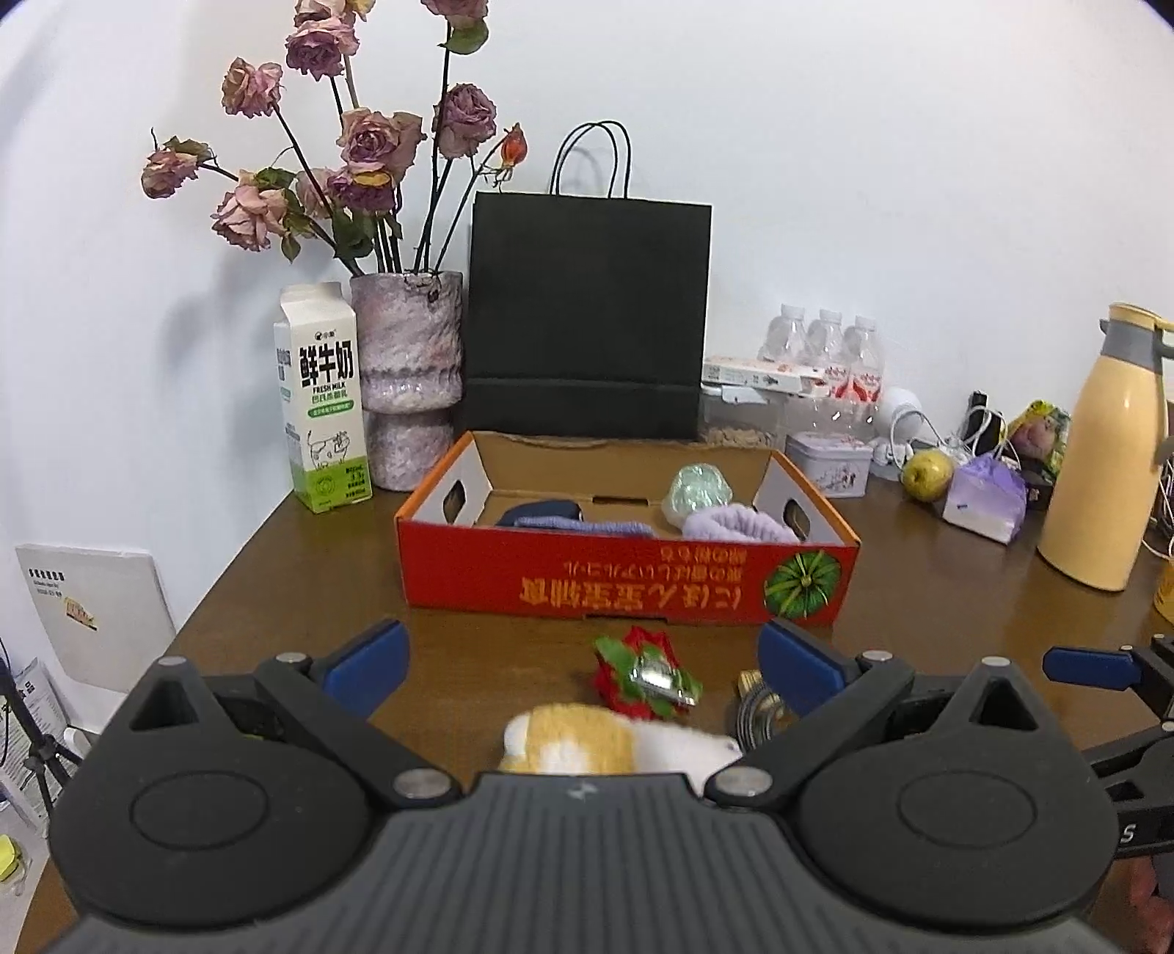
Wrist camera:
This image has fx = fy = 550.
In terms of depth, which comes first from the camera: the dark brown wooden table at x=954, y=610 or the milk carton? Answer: dark brown wooden table
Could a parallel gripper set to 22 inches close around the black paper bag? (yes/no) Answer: yes
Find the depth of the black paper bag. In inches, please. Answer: 21.9
